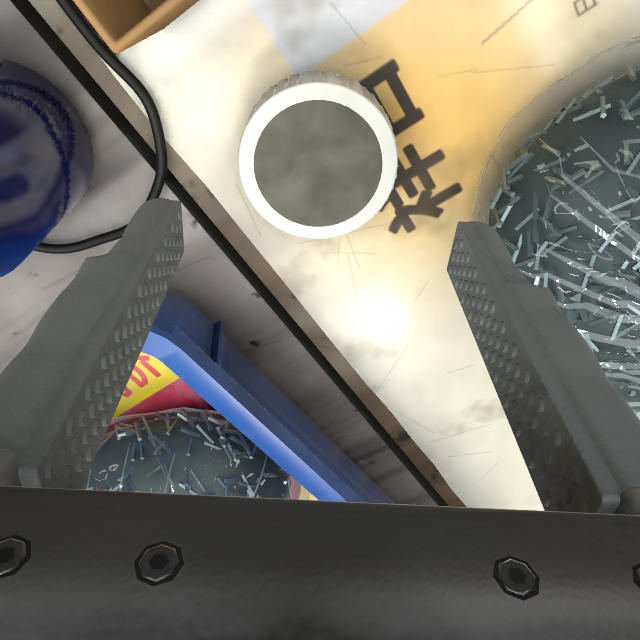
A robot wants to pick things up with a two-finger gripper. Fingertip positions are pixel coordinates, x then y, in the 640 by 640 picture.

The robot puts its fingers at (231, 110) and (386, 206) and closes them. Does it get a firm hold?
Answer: Yes

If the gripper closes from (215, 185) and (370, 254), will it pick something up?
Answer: No

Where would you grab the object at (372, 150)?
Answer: [[216, 154], [419, 152]]

